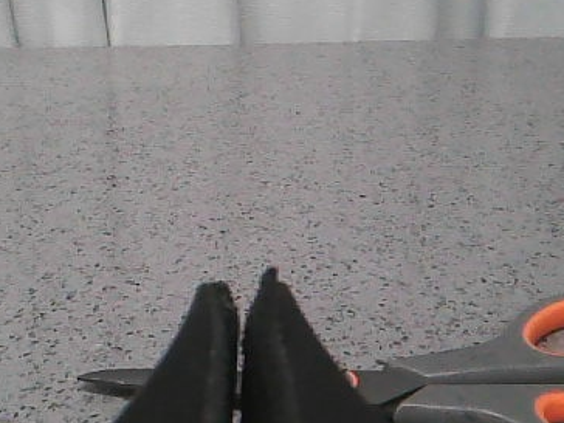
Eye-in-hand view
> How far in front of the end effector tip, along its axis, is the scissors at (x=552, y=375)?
3.7 inches
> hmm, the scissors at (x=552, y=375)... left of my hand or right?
right
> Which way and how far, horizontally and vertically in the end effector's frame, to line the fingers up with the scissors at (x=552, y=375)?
right: 3.8 inches and down: 3.3 inches
